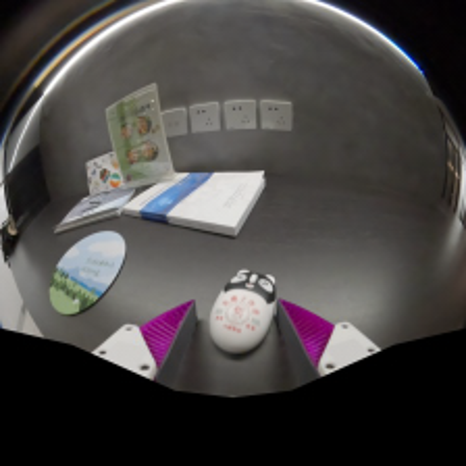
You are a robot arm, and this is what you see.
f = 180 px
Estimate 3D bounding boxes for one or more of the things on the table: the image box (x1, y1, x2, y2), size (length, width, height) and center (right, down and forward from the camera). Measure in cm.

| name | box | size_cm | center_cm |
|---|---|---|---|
| white panda computer mouse | [210, 270, 277, 354] | [9.4, 5.7, 3.8] | [1.3, 8.1, 17.5] |

